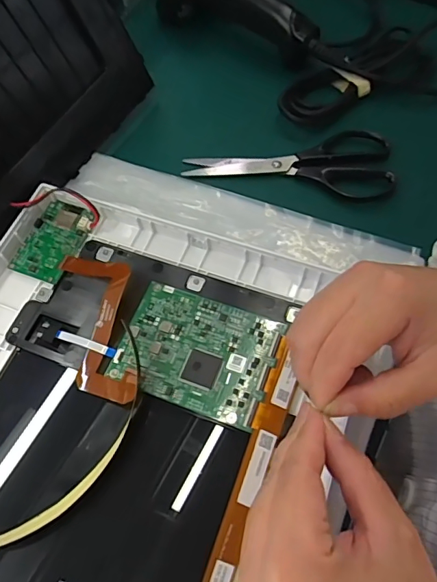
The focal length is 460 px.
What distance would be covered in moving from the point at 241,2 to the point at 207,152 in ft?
0.490

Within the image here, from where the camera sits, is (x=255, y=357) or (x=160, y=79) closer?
(x=255, y=357)

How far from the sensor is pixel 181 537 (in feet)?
3.707

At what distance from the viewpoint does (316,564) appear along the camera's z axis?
14.8 cm

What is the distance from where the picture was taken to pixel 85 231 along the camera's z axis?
0.336 metres

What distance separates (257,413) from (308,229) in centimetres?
13.9

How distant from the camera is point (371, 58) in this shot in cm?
42.4

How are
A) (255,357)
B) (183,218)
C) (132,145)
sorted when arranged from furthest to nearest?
(132,145) > (183,218) > (255,357)

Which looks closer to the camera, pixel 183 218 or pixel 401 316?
pixel 401 316

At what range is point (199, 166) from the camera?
1.258 feet

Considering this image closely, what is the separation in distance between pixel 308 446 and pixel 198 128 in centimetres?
31.9

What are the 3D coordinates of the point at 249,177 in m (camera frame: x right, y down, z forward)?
(0.025, -0.092, 0.375)

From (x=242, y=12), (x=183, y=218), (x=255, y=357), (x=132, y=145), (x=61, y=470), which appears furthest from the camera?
(x=61, y=470)

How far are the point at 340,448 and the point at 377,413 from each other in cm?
2.2

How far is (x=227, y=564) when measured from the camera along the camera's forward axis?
0.233 m

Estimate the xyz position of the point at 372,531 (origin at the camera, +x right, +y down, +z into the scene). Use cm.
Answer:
(5.5, 8.6, 16.5)

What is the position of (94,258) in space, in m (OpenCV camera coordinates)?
(-0.087, -0.023, 0.325)

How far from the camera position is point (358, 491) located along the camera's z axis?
0.573ft

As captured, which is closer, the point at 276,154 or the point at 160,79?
the point at 276,154

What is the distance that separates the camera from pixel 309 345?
0.198 metres

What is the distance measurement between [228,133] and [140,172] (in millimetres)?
94

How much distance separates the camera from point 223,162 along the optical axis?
0.383 metres

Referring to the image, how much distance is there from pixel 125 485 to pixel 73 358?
0.928 meters
